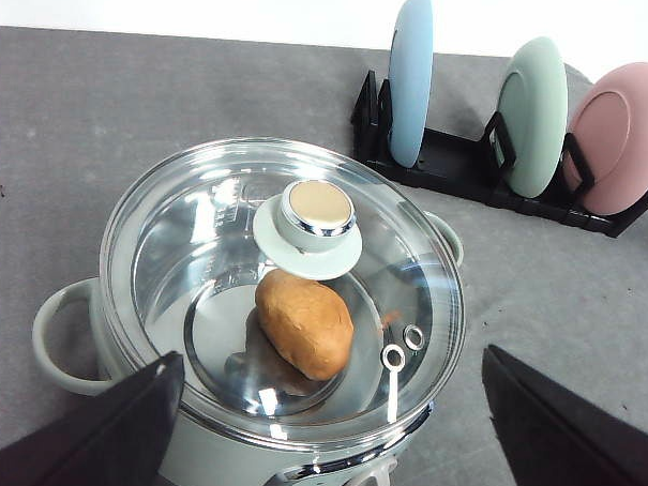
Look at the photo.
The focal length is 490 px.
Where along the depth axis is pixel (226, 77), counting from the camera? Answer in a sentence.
It's about 689mm away.

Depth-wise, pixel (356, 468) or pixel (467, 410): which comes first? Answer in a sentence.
Pixel (356, 468) is in front.

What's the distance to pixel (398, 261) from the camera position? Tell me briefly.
Estimated at 403mm.

